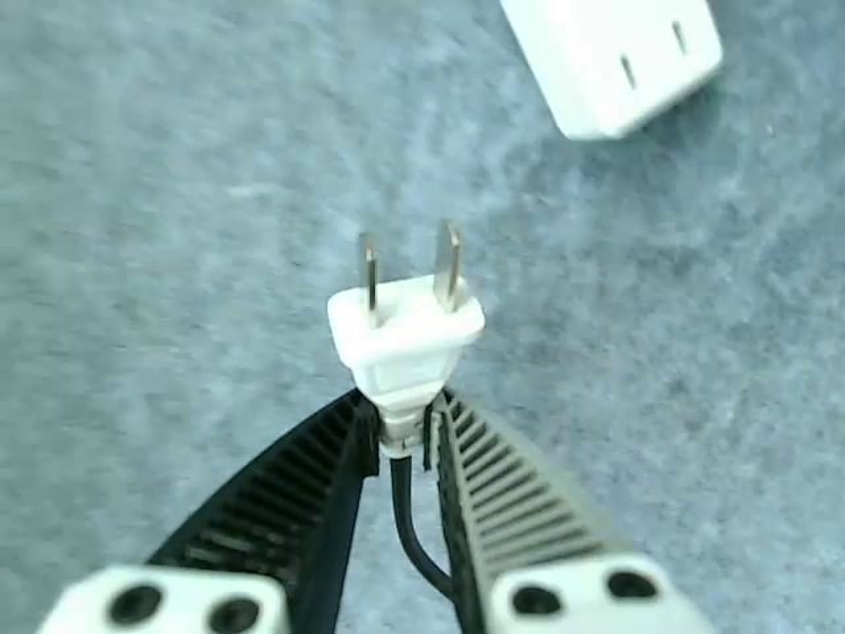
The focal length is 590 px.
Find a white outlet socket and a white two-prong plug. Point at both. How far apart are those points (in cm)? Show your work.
White outlet socket: at (615, 60), depth ≈ 11.1 cm
White two-prong plug: at (403, 332), depth ≈ 10.1 cm
Gap across the image ≈ 6.4 cm
Depth gap = 11.1 − 10.1 = 1.0 cm
Straight-line distance = √(gap across the image² + depth gap²) = √(6.4² + 1.0²) = 6.5 cm
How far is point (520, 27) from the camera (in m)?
0.12
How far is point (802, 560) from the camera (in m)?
0.19
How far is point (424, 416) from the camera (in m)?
0.12
